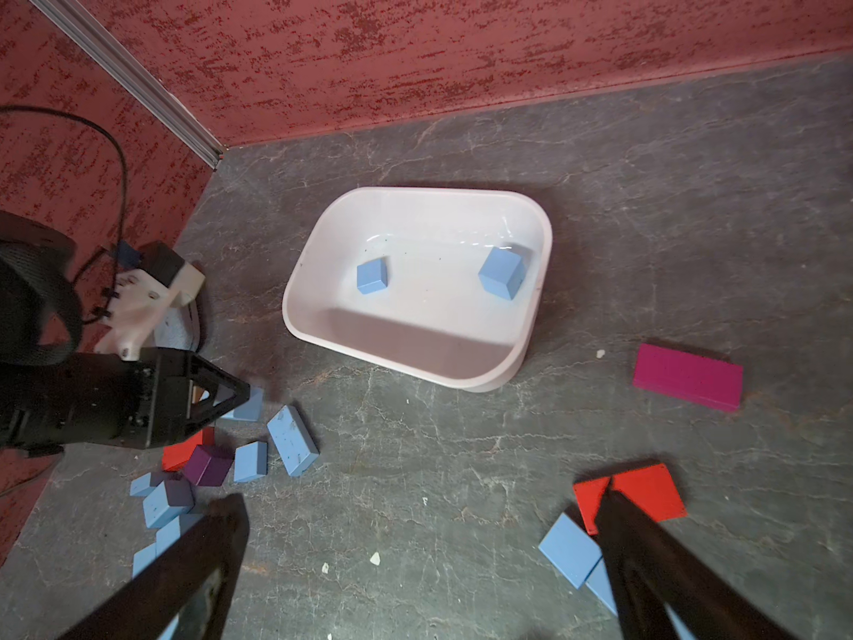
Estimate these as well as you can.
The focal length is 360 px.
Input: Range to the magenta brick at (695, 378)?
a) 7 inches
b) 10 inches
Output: b) 10 inches
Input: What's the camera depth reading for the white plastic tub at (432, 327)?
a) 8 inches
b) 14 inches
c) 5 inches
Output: b) 14 inches
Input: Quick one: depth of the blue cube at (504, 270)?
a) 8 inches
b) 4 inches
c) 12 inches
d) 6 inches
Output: c) 12 inches
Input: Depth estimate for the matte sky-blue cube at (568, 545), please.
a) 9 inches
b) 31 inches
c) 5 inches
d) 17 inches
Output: a) 9 inches
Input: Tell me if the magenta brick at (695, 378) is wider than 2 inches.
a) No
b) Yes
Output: a) No
